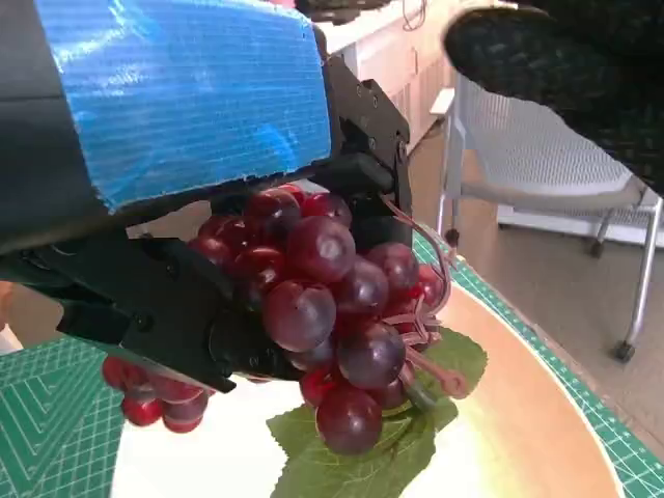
Question: Quick one: the point at (555,279) or the point at (62,388), which is farther out from the camera?
Answer: the point at (555,279)

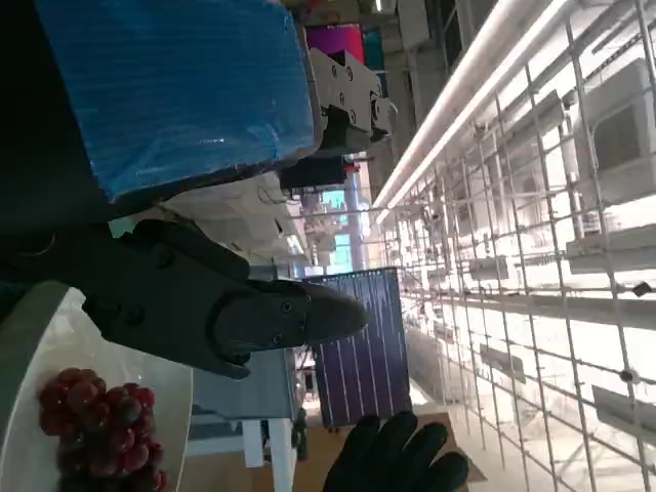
Question: Quick one: the plate at (32,349) or the point at (392,304), which is farther out from the camera?
Answer: the point at (392,304)

